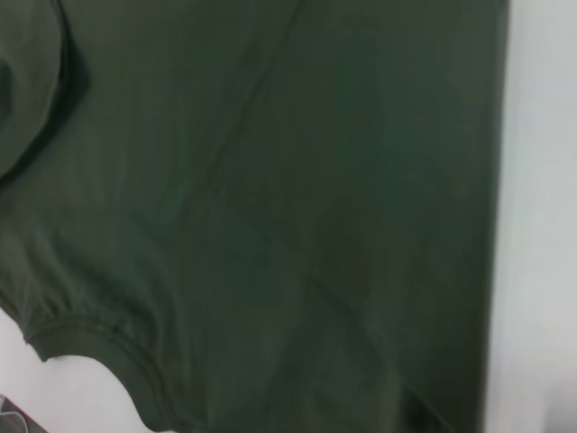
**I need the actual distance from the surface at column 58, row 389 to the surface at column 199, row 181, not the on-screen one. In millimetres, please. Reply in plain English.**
Best guess: 202 millimetres.

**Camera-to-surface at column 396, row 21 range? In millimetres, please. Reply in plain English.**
It's 245 millimetres away.

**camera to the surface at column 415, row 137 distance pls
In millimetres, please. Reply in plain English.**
It's roughly 237 millimetres from the lens.

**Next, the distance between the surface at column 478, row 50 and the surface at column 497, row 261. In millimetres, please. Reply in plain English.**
Just about 86 millimetres.

